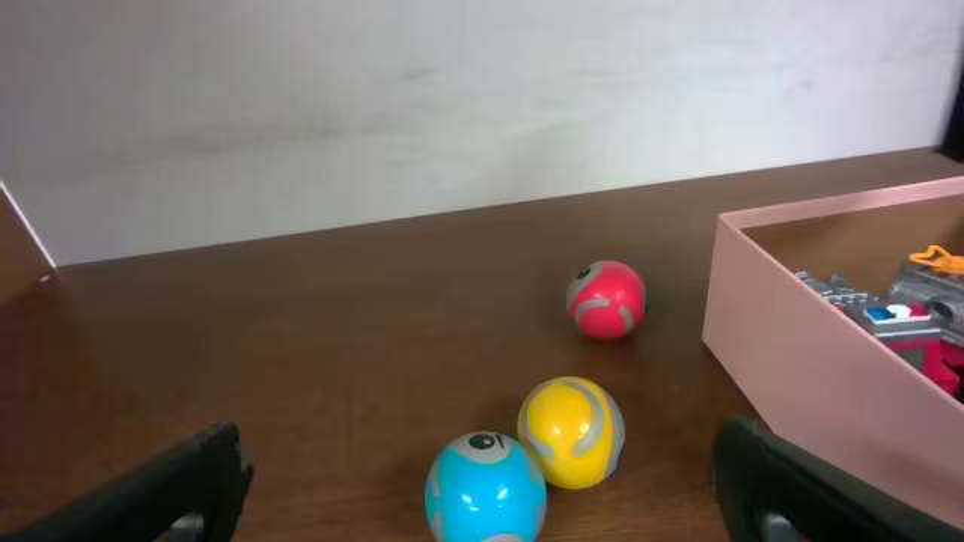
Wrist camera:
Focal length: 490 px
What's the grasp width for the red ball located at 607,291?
Around 6 centimetres.
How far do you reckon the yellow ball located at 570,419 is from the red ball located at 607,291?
Around 13 centimetres.
